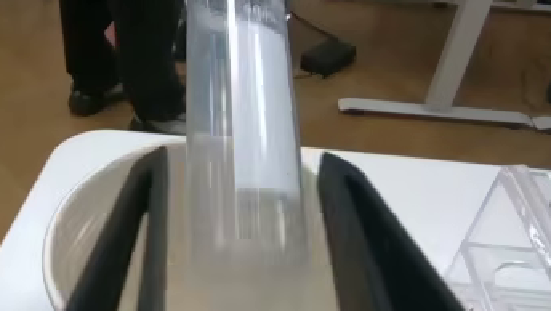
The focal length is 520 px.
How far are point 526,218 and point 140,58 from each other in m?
1.15

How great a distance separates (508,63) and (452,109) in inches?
21.25

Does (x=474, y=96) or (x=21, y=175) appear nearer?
(x=21, y=175)

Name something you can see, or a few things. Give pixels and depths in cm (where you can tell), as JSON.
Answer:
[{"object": "blue-and-white paper cup", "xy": [82, 226], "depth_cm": 11.6}, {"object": "empty clear test tube", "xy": [242, 96]}]

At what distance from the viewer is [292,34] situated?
6.832ft

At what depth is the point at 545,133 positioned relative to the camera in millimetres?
1714

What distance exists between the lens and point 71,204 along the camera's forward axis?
0.384 feet

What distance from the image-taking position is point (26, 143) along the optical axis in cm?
137.5

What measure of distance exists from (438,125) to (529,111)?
13.97 inches

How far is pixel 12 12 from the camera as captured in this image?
204.2 cm

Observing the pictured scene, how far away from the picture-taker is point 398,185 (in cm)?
28.7

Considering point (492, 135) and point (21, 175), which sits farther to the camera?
point (492, 135)

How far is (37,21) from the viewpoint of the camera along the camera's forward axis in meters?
1.98

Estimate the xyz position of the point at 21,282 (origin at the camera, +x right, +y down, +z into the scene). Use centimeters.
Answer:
(-10.6, 5.3, 20.1)

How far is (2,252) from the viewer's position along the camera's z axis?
0.694ft

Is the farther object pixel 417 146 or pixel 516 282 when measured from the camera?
pixel 417 146

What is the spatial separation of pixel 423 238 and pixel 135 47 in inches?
42.13

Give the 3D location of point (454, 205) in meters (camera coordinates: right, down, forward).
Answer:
(0.090, 0.026, 0.277)
